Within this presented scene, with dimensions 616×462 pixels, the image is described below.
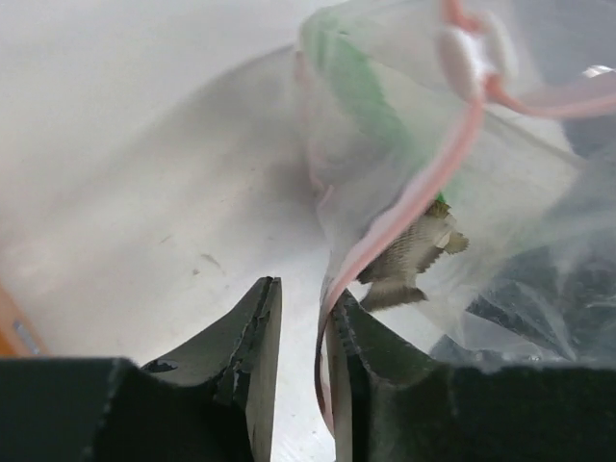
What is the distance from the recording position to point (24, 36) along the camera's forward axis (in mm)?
297

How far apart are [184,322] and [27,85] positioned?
0.697 feet

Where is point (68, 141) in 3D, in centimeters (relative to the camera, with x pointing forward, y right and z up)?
(30.7, -17.9, 6.7)

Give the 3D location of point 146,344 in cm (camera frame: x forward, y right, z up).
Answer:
(32.8, -12.9, -9.0)

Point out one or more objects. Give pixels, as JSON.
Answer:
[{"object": "pink zipper", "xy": [432, 178]}, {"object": "grey fish", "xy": [403, 262]}]

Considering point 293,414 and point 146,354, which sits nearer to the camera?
point 146,354

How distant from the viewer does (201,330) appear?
0.092 metres

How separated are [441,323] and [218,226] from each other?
0.263 meters

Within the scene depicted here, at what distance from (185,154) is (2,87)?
13.3 centimetres

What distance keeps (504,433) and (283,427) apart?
1.235 feet

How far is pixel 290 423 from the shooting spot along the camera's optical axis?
1.242 ft

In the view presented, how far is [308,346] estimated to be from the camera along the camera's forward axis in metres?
0.384

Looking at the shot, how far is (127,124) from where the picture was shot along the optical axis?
1.065ft

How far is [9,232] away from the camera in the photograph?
0.290 metres

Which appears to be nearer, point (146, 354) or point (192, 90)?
point (146, 354)

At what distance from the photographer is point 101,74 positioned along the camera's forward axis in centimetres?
31.8

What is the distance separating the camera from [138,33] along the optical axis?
1.080 feet
